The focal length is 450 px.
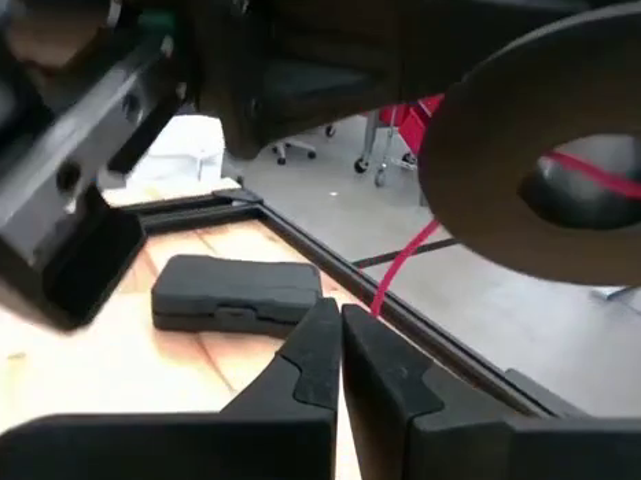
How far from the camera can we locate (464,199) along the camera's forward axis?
0.328ft

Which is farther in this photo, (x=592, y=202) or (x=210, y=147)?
(x=210, y=147)

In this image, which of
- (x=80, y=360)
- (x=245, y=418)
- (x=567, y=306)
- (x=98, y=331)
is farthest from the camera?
(x=567, y=306)

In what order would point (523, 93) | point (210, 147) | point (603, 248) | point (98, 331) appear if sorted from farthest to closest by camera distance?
point (210, 147)
point (98, 331)
point (603, 248)
point (523, 93)

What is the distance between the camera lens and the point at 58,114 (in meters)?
0.078

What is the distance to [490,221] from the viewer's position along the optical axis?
0.103 m

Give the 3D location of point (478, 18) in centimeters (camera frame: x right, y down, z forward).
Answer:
(3.2, -4.5, 9.2)

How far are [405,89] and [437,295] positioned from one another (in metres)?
1.989

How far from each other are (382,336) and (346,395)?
1.7 centimetres

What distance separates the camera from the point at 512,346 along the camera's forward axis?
5.685ft

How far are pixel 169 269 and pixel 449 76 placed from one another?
37.8 cm

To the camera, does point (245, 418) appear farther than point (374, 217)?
No

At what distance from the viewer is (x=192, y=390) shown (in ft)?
1.135

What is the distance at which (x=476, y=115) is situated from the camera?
83mm

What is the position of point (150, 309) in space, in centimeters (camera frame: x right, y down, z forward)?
(-16.9, 6.9, 43.1)

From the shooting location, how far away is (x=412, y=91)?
10.5 centimetres

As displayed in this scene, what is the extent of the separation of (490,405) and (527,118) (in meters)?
0.049

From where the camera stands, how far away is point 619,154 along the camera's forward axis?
0.272 feet

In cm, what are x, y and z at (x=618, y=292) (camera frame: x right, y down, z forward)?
(145.3, 25.9, 222.6)

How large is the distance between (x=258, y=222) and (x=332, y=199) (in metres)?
2.327

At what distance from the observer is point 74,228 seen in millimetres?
89

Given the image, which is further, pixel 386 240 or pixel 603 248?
pixel 386 240

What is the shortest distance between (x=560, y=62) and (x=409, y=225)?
2.661 m
